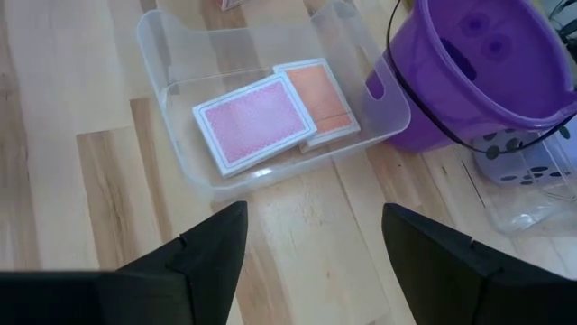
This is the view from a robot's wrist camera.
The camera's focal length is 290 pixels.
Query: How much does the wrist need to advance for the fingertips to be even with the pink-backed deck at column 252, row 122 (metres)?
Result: 0.156 metres
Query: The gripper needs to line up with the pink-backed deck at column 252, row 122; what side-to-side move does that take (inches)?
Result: 1.6 inches left
